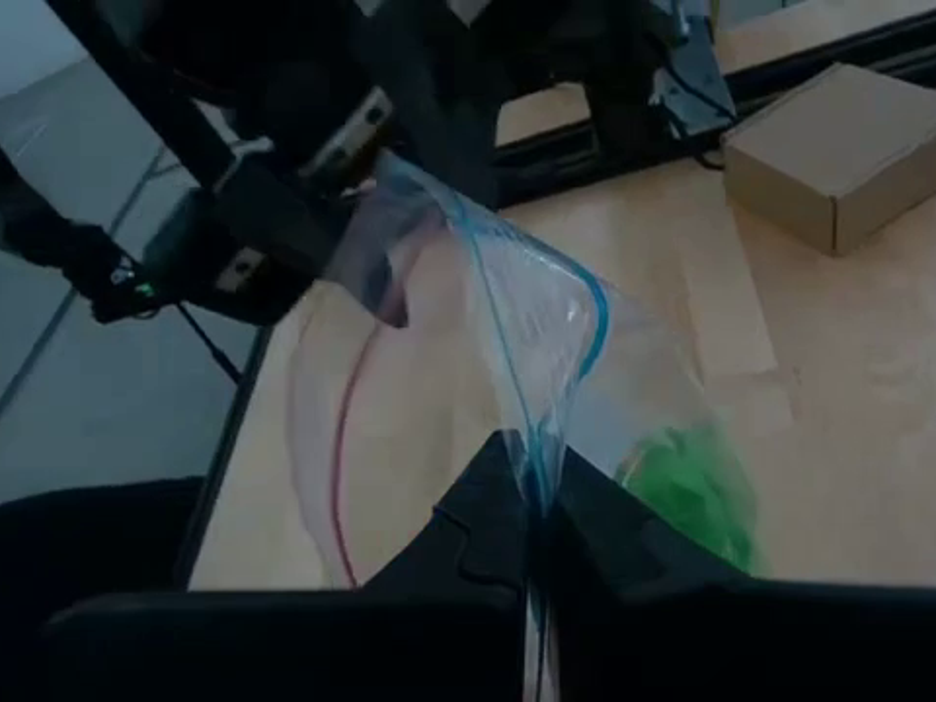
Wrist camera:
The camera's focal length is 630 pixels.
How far apart are the jaw tips and the box located at (855, 145)? A rough figure will do.
About 40 centimeters straight-line.
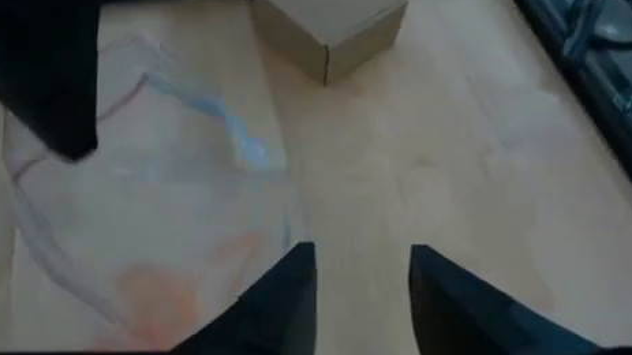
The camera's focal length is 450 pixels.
How far apart are the jaw tips and the small cardboard box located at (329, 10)? A rough figure will do.
About 34 centimeters straight-line.
